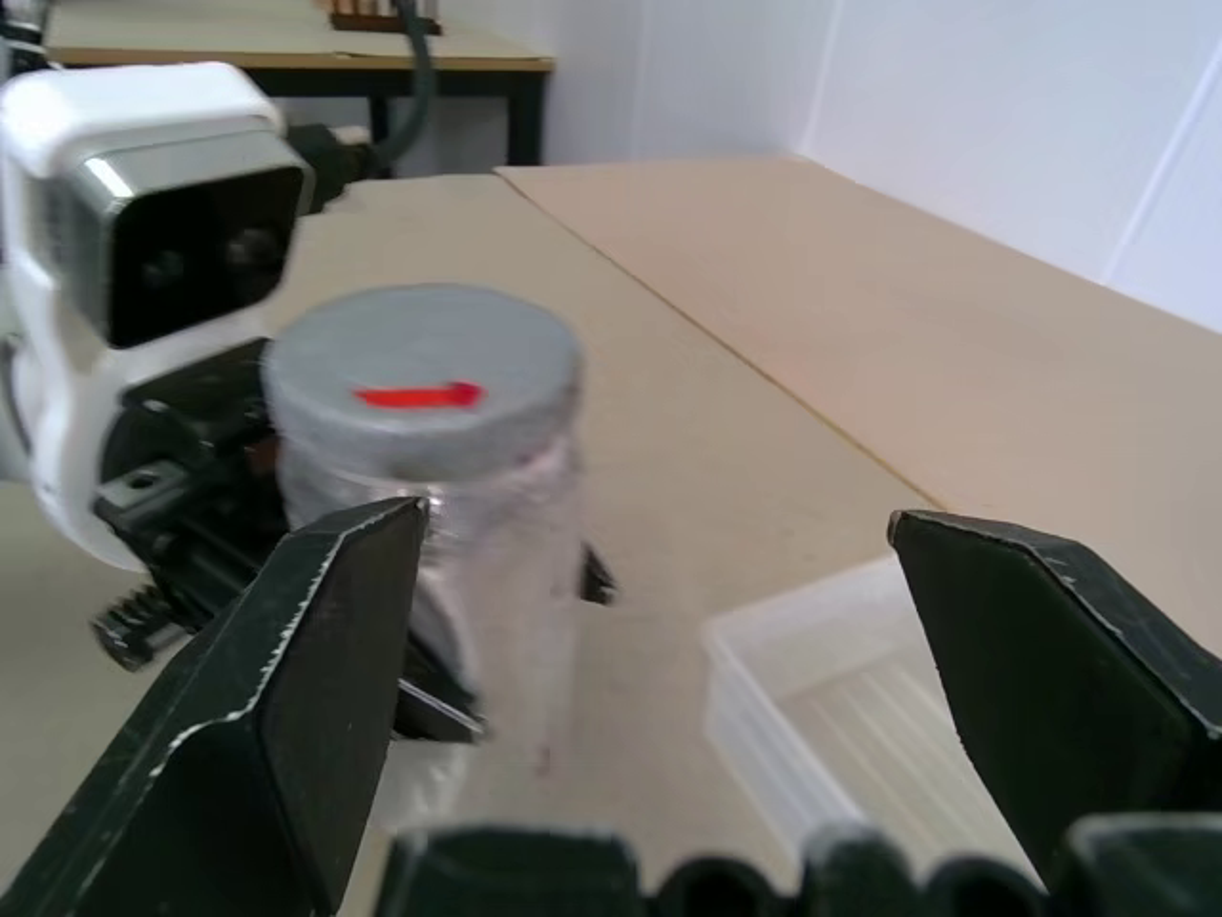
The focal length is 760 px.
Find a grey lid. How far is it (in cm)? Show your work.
Location: (430, 335)
Endpoints: (266, 383), (579, 383)
Size in pixels = 579 - 266 = 313 px
True size ≈ 4.8 cm
Depth = focal length · true size / size in pixels = 760 · 4.8 / 313 = 11.7 cm
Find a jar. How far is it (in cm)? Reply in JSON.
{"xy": [440, 390], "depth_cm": 11.2}
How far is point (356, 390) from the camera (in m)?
0.111
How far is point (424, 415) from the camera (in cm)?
10.7
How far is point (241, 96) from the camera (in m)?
0.141
